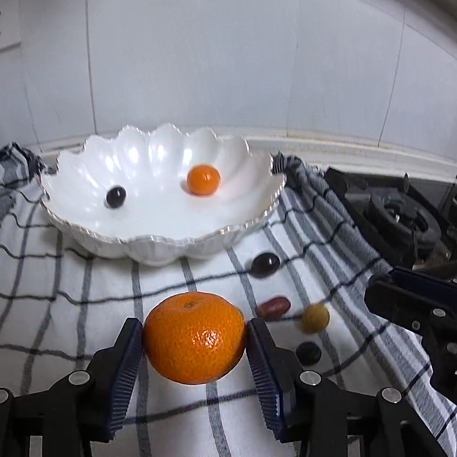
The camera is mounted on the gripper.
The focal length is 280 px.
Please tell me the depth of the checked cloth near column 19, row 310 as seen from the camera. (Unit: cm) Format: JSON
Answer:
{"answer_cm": 24.1}
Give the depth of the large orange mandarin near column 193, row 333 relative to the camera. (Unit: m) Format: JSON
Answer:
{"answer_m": 0.107}
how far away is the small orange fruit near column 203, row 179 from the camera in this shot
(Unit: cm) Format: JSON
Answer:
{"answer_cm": 36.4}
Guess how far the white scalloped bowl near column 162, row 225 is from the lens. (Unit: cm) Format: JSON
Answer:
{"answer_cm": 33.4}
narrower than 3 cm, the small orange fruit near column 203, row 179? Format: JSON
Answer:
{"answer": false}
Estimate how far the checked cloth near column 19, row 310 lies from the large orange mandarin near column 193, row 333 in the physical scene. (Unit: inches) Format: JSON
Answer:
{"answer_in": 8.8}
